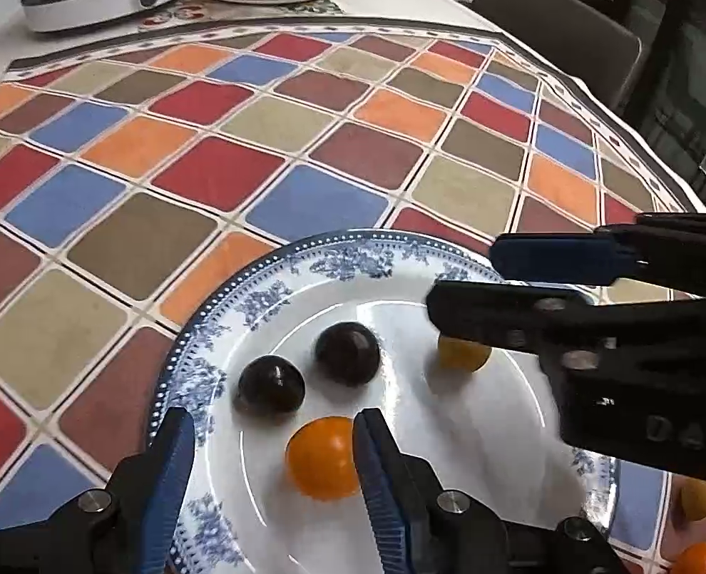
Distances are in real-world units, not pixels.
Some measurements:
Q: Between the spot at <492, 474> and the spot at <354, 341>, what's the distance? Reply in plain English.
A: I'd say 8.6 cm.
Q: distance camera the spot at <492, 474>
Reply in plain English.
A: Maybe 17.5 cm.
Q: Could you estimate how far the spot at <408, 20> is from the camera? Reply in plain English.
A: Maybe 55.7 cm.
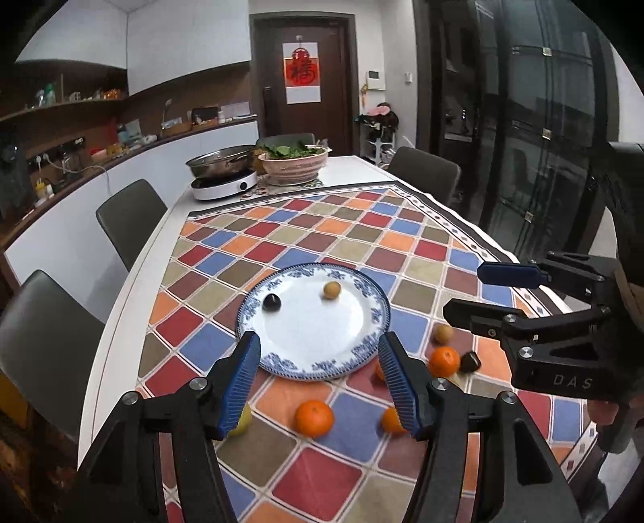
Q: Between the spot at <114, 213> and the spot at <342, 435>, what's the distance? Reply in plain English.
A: I'd say 91.3 cm.
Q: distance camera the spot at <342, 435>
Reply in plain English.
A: Maybe 21.6 cm.
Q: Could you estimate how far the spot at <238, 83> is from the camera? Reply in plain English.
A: Maybe 153.8 cm.
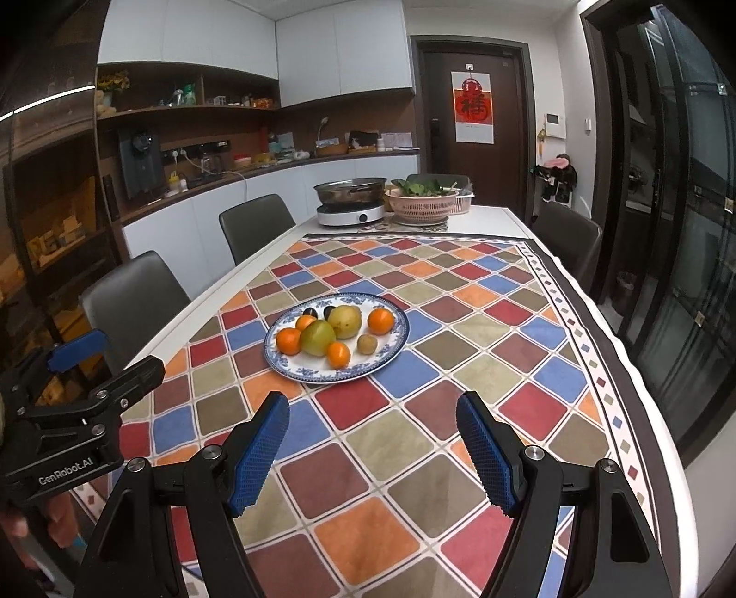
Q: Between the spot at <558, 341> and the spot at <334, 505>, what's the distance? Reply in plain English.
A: I'd say 37.7 cm.
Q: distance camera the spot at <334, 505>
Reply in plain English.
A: Maybe 20.3 cm.
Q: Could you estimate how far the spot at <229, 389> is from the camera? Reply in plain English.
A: Maybe 34.1 cm.
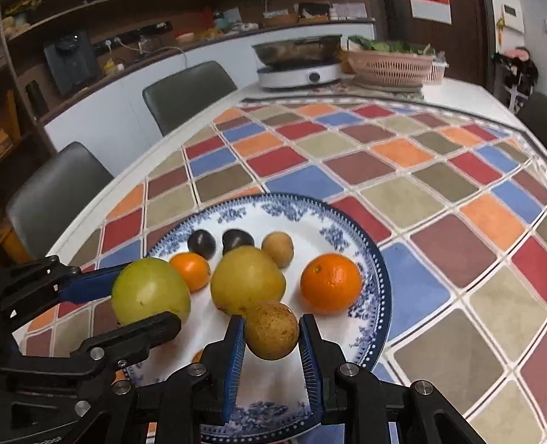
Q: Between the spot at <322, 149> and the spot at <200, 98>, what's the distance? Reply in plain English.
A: I'd say 65.3 cm.
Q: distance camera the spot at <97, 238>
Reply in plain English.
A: Maybe 29.9 cm.
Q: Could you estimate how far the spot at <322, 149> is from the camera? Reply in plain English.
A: Maybe 33.1 cm.
